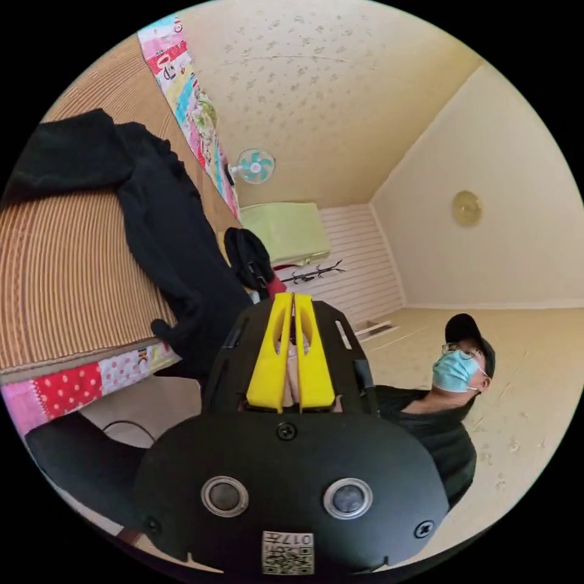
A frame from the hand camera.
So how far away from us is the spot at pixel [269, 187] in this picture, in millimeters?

2257 mm.

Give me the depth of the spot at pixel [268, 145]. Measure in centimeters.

148.8 cm.

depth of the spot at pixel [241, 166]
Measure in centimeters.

143.8 cm.

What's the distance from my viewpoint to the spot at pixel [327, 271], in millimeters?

3420 mm.

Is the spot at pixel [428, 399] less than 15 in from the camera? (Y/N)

N.

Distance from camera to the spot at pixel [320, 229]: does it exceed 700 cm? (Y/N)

N.

